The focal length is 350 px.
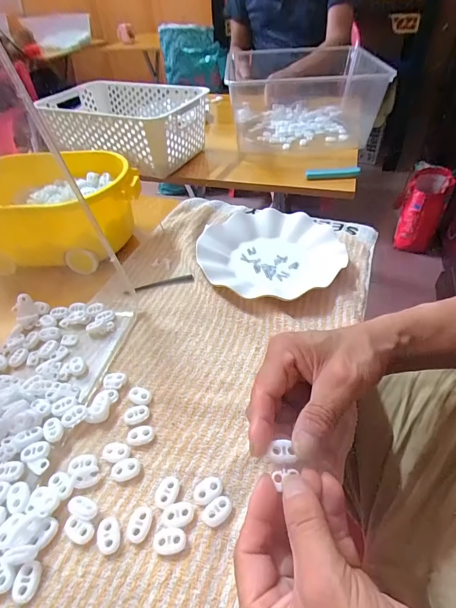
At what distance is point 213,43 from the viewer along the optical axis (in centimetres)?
140.8

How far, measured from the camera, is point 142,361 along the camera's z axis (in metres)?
0.363

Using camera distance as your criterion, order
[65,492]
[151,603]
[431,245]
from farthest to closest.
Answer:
1. [431,245]
2. [65,492]
3. [151,603]

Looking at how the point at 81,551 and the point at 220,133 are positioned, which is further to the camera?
the point at 220,133

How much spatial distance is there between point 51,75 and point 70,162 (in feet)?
6.586

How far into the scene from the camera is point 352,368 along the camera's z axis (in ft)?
0.802

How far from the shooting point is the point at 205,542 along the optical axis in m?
0.246

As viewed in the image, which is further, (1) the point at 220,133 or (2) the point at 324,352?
(1) the point at 220,133

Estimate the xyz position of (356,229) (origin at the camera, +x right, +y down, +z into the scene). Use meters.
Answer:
(0.187, -0.109, 0.513)

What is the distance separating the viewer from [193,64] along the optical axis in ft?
4.340

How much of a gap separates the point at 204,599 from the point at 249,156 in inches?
27.45

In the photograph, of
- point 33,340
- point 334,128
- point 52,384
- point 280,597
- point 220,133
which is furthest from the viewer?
point 220,133

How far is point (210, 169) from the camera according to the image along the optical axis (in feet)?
2.385

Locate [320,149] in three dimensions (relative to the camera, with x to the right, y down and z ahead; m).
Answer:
(0.195, -0.326, 0.744)

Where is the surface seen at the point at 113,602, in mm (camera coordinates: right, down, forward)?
(-73, 191, 226)

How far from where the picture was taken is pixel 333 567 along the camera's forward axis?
0.552 feet

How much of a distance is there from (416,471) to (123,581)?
0.895 feet

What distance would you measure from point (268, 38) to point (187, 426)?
1432 millimetres

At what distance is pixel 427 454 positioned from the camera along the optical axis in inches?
13.53

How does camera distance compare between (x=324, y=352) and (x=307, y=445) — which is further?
(x=324, y=352)

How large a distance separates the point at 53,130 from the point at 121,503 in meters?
0.710

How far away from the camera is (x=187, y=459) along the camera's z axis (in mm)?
288

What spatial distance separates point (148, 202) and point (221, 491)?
1.650 ft
